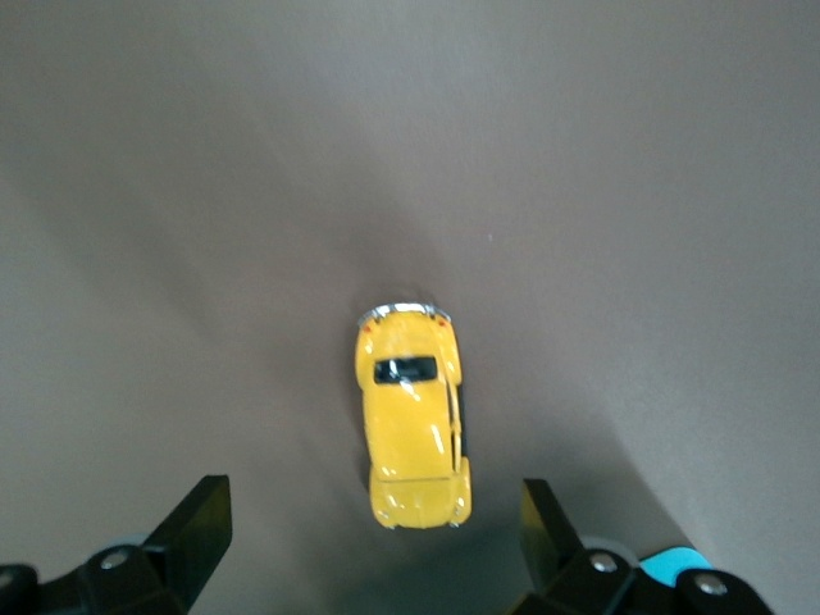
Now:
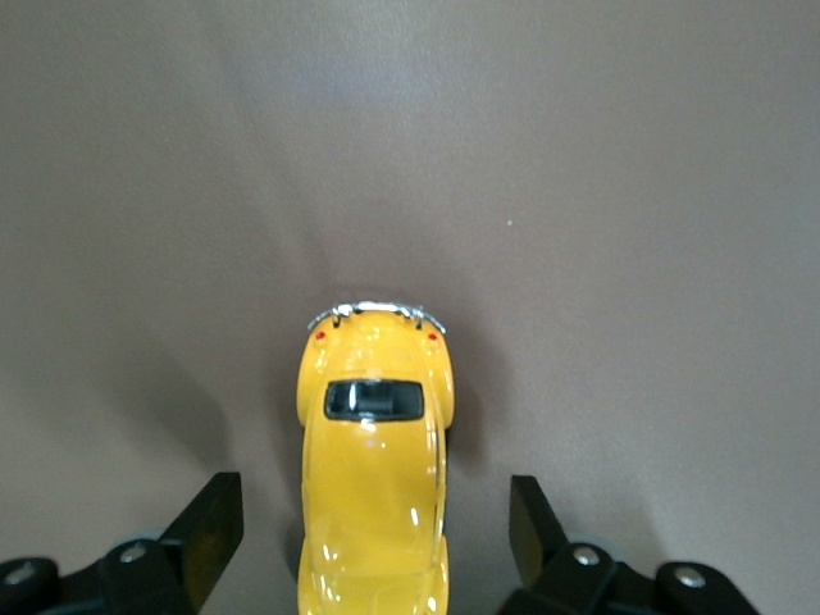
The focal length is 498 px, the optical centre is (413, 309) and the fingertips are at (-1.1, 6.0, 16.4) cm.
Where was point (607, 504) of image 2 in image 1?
[584, 428]
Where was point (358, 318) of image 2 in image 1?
[391, 316]
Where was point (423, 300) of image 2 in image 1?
[432, 291]
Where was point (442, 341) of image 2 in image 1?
[449, 325]
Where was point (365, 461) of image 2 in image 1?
[403, 409]
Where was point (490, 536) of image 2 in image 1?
[499, 456]
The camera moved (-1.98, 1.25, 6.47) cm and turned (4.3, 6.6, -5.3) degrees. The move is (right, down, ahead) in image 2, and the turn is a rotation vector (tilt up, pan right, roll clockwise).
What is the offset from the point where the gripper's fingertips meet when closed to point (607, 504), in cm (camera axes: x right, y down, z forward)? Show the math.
Match in image 1: (584, 428)
Lens distortion: small
Without the rotation = (584, 428) rotated by (-4.3, -6.6, 5.3) degrees = (512, 477)
Disparity in x = 512 - 607 = -95 px
Pixels from centre = 512 - 413 = 99 px
Depth = (focal length * move right - pixels from centre * move ahead) / disparity = (498 * (-1.98) - 99 * 6.47) / (-95) = (-986.04 - 640.53) / (-95) = -1626.57 / (-95) = 17.1 cm
Right of the camera = (x - centre x) * depth / focal length = (607 - 413) * 17.1 / 498 = 6.7 cm
Down from the camera = (y - centre y) * depth / focal length = (504 - 309) * 17.1 / 498 = 6.7 cm
Offset = (right, down, depth) - fingertips = (6.7, 6.7, 17.1) - (-1.1, 6.0, 16.4) = (7.8, 0.7, 0.7) cm
If I closed now, would that point be between the fingertips? no
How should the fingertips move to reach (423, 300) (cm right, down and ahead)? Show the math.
Match in image 1: (432, 291)
Lens distortion: small
Without the rotation = (432, 291) rotated by (-4.3, -6.6, 5.3) degrees = (374, 328)
Disparity in x = 374 - 423 = -49 px
Pixels from centre = 374 - 413 = -39 px
Depth = (focal length * move right - pixels from centre * move ahead) / disparity = (498 * (-1.98) - (-39) * 6.47) / (-49) = (-986.04 - (-252.33)) / (-49) = -733.71 / (-49) = 15.0 cm
Right of the camera = (x - centre x) * depth / focal length = (423 - 413) * 15.0 / 498 = 0.3 cm
Down from the camera = (y - centre y) * depth / focal length = (300 - 309) * 15.0 / 498 = -0.3 cm
Offset = (right, down, depth) - fingertips = (0.3, -0.3, 15.0) - (-1.1, 6.0, 16.4) = (1.4, -6.3, -1.4) cm
If I closed now, would that point be between the fingertips? no
